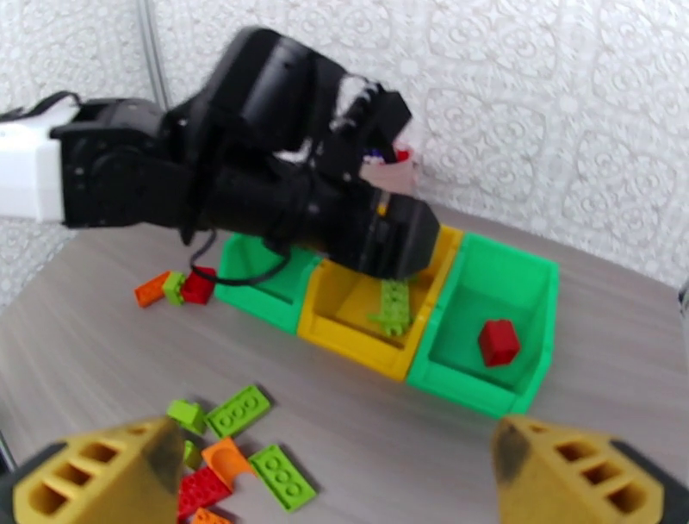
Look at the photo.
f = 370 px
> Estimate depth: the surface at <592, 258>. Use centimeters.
46.4 cm
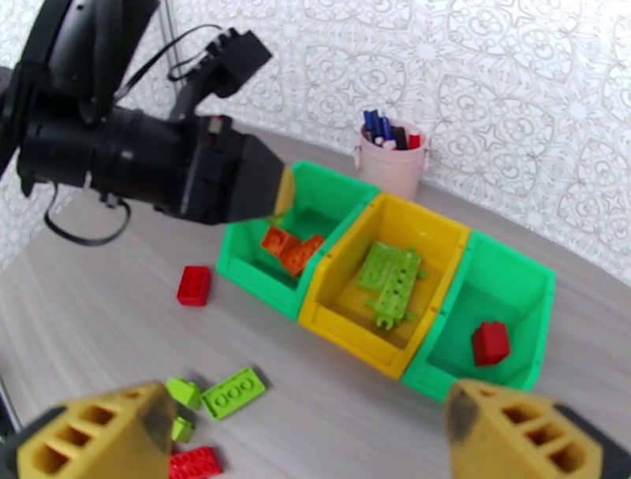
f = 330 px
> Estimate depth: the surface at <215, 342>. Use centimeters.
35.1 cm
